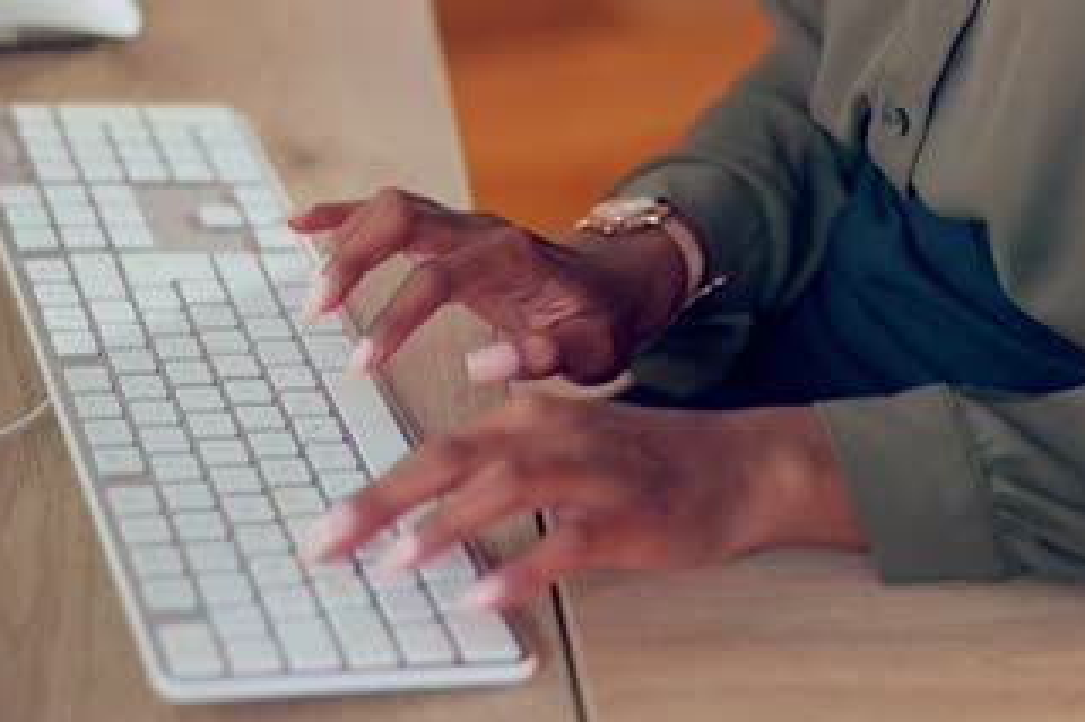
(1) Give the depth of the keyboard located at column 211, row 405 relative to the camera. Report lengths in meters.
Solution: 1.452
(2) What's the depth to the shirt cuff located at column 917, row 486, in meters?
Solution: 1.424
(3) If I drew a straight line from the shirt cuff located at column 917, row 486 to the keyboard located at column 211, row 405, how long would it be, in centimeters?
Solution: 35.8
